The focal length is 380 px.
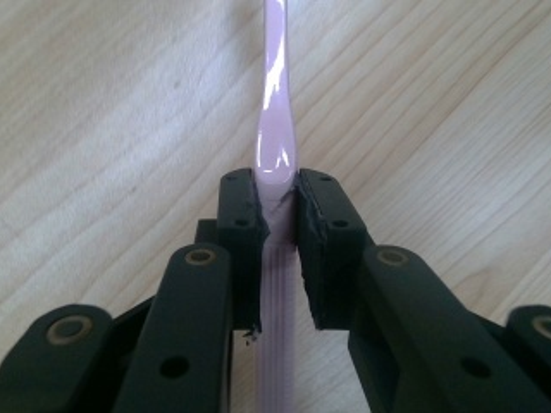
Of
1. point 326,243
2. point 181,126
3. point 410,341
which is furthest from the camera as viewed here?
point 181,126

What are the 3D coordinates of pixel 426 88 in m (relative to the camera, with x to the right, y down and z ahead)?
(0.056, -0.044, 0.144)

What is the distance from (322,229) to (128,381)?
4.9 cm

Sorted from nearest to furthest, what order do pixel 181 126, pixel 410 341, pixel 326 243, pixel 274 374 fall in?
pixel 410 341 < pixel 326 243 < pixel 274 374 < pixel 181 126

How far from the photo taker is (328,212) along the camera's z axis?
87mm

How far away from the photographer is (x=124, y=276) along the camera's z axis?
0.130m

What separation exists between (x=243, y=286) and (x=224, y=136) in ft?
0.219

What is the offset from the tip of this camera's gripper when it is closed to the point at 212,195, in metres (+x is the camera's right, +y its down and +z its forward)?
(-0.025, -0.006, 0.021)

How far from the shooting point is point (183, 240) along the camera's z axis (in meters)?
0.132

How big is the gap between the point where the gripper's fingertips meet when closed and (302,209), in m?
0.014

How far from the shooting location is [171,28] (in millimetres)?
128

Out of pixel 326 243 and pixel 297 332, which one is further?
pixel 297 332

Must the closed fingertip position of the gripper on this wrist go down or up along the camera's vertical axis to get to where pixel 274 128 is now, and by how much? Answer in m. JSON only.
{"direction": "up", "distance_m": 0.023}

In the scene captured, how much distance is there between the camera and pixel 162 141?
0.129 meters

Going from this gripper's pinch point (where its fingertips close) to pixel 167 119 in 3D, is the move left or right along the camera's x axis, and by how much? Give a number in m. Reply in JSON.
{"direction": "left", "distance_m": 0.040}

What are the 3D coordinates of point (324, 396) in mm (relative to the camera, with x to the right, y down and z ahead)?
(19, 73, 144)

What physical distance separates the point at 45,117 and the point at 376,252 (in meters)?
0.115

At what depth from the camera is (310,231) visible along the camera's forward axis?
88 millimetres

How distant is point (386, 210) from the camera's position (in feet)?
0.471

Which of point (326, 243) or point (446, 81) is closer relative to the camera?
point (326, 243)

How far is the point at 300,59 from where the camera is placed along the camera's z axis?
5.33 inches

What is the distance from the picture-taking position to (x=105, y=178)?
0.127 meters

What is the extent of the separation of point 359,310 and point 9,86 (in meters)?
0.131

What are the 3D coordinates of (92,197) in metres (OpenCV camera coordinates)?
(-0.064, -0.003, 0.126)

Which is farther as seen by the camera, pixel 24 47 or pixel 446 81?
pixel 446 81

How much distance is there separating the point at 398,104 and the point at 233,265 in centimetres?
9.7

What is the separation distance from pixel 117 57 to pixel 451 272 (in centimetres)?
14.7
